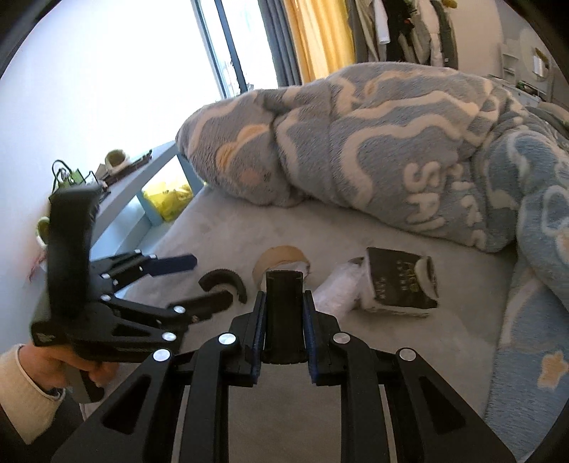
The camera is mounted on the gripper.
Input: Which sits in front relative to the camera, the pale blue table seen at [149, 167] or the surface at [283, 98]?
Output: That would be the surface at [283, 98].
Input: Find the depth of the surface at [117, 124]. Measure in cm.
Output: The surface at [117, 124] sits about 85.4 cm away.
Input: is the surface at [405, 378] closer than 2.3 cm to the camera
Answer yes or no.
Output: no
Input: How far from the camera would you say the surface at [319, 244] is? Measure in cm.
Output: I'd estimate 24.4 cm.
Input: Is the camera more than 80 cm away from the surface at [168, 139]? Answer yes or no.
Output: yes
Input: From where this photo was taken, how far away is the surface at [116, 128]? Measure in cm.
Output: Estimated at 85.4 cm.
